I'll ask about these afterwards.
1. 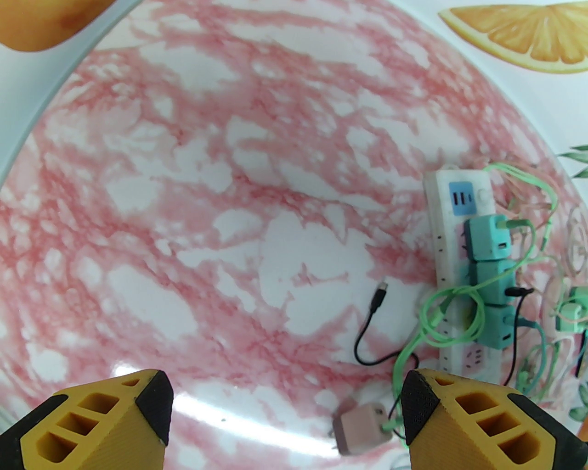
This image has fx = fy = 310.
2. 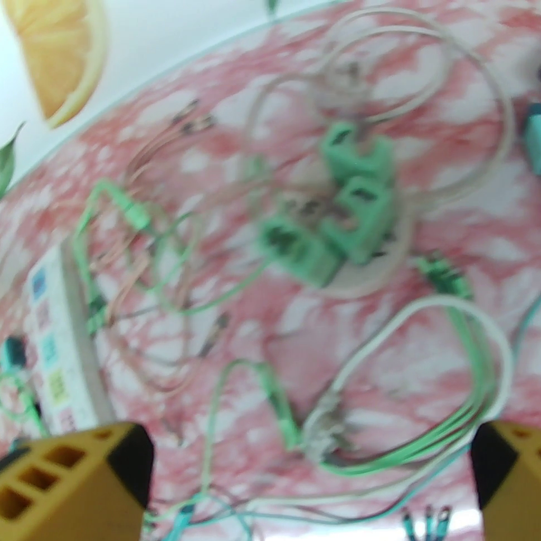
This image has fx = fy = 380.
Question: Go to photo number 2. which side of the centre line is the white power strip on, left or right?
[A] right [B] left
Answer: B

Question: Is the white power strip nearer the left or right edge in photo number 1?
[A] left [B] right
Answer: B

